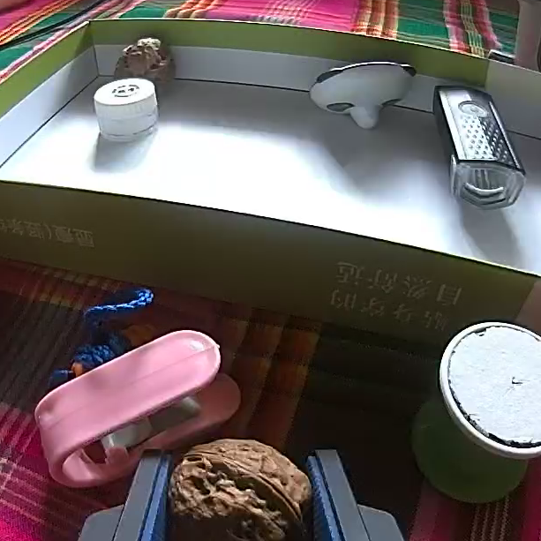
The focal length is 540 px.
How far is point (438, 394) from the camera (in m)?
0.134
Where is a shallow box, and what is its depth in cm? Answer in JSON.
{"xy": [259, 198], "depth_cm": 19.4}
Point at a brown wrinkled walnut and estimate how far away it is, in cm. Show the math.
Location: (239, 500)
Opposite edges: (171, 488), (302, 517)
Span in the image = sqrt((302 - 171)^2 + (517 - 488)^2) = 134 px
True span: about 2.7 cm
Distance from the camera = focal length * true span / span in the image = 540 * 2.7 / 134 = 10.9 cm
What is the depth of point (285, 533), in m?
0.104
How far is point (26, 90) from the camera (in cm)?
21.6
